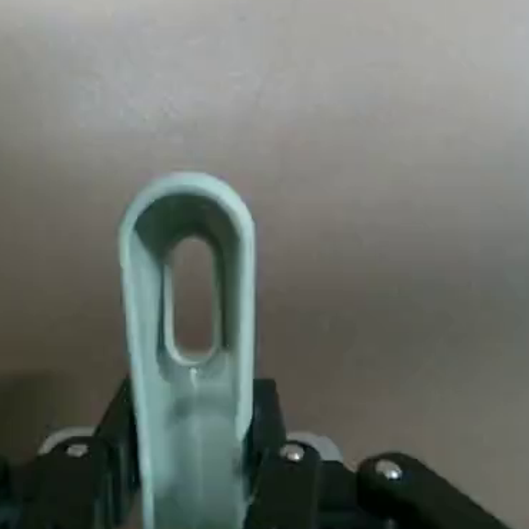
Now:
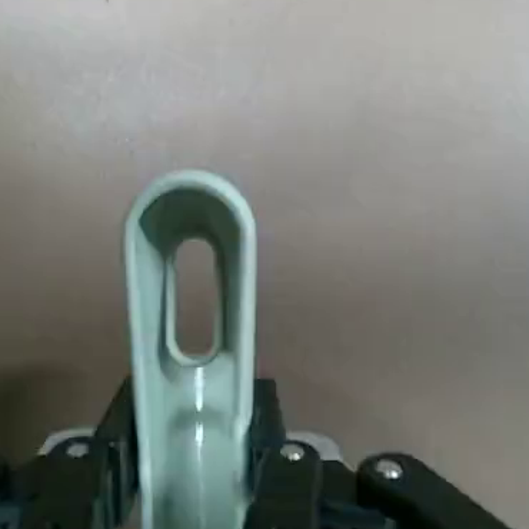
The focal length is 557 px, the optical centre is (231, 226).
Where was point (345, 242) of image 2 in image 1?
[356, 234]
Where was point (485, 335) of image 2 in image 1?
[493, 324]
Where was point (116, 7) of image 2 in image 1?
[127, 1]
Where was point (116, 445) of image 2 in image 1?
on the gripper
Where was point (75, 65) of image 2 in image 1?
[87, 60]
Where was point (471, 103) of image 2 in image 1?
[481, 95]
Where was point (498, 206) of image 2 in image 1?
[507, 197]
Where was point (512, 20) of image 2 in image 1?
[523, 10]
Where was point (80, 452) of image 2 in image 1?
on the gripper
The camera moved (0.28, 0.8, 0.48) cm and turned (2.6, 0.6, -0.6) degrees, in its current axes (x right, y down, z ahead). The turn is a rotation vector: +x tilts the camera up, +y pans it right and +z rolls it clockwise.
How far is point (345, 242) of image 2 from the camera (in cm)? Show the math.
Match in image 1: (356, 234)
Lens distortion: small
Corrected for the turn = (356, 234) rotated by (-2.6, -0.6, 0.6) degrees = (350, 261)
Parallax in y = 261 - 242 = 19 px
Pixels from centre = 261 - 226 = 35 px
Depth = (focal length * move down - pixels from centre * move ahead) / parallax = (557 * 0.8 - 35 * 0.48) / 19 = (445.6 - 16.8) / 19 = 428.8 / 19 = 22.6 cm
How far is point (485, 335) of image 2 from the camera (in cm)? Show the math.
Match in image 1: (493, 324)
Lens distortion: small
Corrected for the turn = (493, 324) rotated by (-2.6, -0.6, 0.6) degrees = (487, 352)
Parallax in y = 352 - 335 = 17 px
Pixels from centre = 352 - 226 = 126 px
Depth = (focal length * move down - pixels from centre * move ahead) / parallax = (557 * 0.8 - 126 * 0.48) / 17 = (445.6 - 60.48) / 17 = 385.12 / 17 = 22.7 cm
